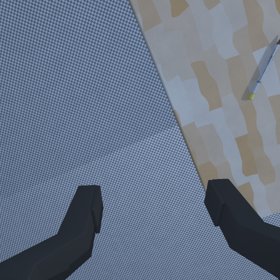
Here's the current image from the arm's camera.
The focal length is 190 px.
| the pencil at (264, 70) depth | 34.0 centimeters |
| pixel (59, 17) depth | 101.3 centimeters |
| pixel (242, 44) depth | 33.7 centimeters |
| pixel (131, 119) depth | 114.3 centimeters |
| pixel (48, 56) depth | 106.4 centimeters |
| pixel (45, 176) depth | 125.0 centimeters |
